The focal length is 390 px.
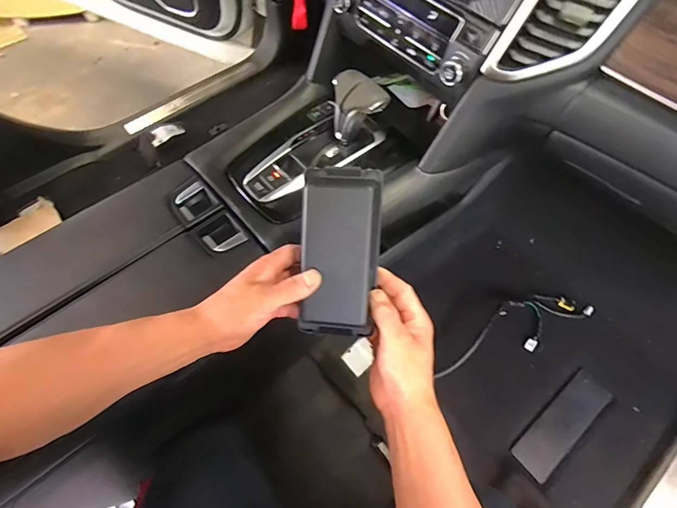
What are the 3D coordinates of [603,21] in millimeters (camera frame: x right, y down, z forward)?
(263, -230, 387)

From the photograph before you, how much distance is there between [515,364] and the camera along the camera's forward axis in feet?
2.751

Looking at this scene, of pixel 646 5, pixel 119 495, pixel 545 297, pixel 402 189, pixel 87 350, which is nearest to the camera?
pixel 87 350

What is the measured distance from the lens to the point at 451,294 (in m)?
0.917

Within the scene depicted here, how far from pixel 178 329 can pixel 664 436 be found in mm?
939

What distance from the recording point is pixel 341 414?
2.624 ft

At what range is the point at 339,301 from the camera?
1.299 ft

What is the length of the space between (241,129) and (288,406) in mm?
565

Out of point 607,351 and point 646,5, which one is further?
point 607,351

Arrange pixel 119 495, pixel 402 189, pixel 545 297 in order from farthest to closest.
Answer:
1. pixel 545 297
2. pixel 119 495
3. pixel 402 189

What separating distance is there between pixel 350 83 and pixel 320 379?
0.571m

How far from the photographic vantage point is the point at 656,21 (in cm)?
37.5

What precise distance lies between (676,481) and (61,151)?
1549mm

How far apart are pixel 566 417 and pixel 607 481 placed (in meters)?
0.121

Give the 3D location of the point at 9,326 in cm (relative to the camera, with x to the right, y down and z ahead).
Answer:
(-34.5, 7.7, 40.9)

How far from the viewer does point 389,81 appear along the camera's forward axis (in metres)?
0.675

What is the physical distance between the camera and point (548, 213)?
933 millimetres

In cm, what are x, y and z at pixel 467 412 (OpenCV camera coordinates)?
(26.5, 32.6, 80.2)

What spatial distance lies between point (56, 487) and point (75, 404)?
0.181m

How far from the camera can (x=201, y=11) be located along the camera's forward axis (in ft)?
4.278

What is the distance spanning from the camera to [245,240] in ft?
1.544

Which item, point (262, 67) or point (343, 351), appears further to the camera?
point (262, 67)

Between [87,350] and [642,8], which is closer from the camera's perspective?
[87,350]
